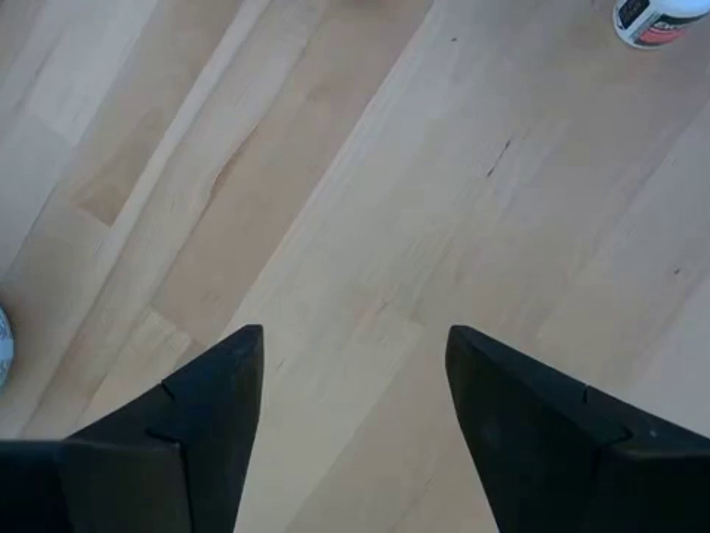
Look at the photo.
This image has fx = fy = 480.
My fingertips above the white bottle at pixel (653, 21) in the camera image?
No
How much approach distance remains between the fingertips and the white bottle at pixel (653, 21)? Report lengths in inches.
5.3in
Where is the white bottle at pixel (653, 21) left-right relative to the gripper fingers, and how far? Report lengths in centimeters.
Right: 13.9cm
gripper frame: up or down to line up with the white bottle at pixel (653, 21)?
Up
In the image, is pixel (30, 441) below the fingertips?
Yes
